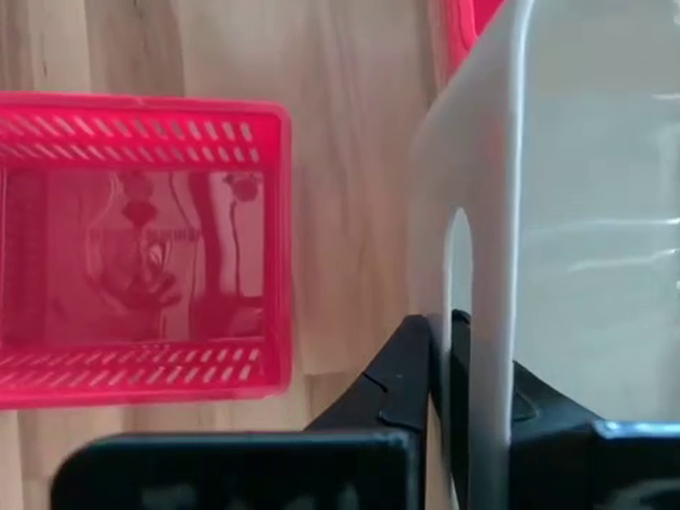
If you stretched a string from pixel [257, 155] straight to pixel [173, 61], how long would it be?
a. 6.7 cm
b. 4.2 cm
a.
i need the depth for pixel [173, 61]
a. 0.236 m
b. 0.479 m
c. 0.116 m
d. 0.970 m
a.
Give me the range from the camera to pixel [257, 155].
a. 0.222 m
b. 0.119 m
a.
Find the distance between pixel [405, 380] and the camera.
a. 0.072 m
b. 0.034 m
a.
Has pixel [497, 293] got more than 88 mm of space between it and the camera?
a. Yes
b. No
b.
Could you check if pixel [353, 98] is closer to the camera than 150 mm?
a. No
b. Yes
a.
